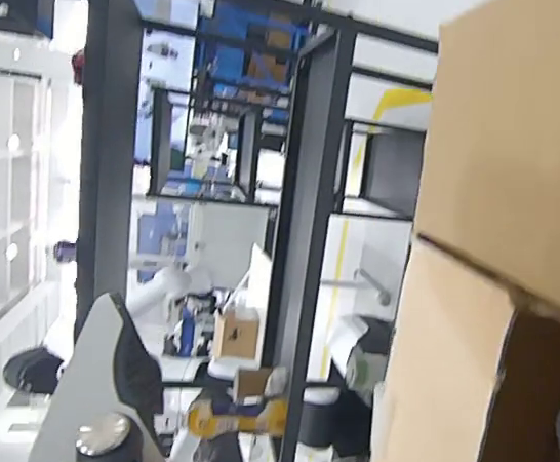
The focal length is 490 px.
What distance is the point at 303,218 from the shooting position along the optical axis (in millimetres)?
915

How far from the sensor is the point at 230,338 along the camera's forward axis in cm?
199.6

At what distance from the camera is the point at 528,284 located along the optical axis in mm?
173

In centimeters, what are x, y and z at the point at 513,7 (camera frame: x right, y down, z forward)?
(8.8, -8.6, 18.0)

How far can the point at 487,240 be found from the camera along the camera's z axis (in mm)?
202

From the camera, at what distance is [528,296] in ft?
0.585

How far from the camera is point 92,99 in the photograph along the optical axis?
730 mm

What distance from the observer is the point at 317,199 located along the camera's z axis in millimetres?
803

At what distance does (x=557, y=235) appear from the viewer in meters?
0.155

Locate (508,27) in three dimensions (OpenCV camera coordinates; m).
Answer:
(0.088, -0.080, 0.184)

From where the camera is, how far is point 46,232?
5.604 meters

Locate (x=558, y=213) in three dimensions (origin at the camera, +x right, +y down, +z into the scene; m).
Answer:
(0.092, -0.005, 0.154)
